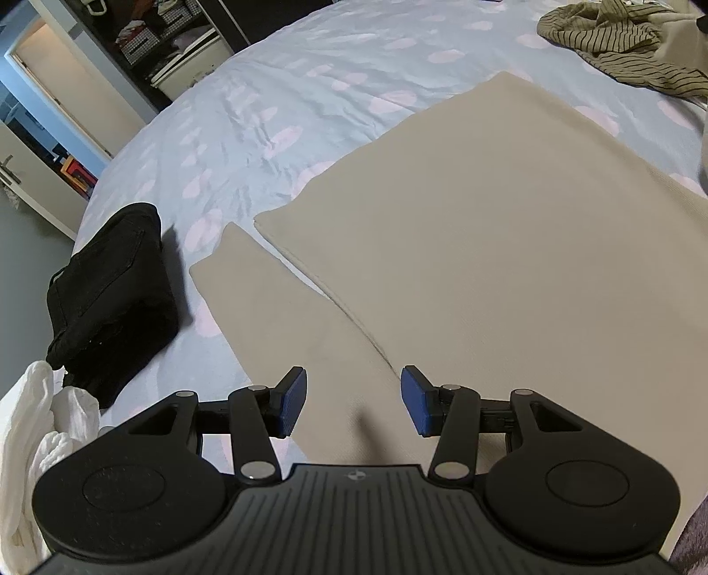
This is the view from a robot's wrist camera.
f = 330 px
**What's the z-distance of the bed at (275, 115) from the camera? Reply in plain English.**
The bed at (275, 115) lies at roughly 54.6cm from the camera.

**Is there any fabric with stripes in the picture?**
Yes, at the top right

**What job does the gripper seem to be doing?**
Probably folding laundry

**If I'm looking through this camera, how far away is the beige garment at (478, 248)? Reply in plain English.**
In this image, the depth of the beige garment at (478, 248) is roughly 27.1cm.

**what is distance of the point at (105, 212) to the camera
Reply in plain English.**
The camera is separated from the point at (105, 212) by 76.9cm.

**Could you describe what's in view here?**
A black gripper with two blue-tipped fingers is held over a bed with a pale blue, dotted cover. A large piece of beige fabric is spread out in front of it, with a folded black cloth item and some white fabric to the left and a striped cloth at the top right. Beyond the bed are shelves with baskets and an open doorway.

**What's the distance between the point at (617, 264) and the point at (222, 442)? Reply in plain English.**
From the point at (617, 264) to the point at (222, 442) it is 38.4cm.

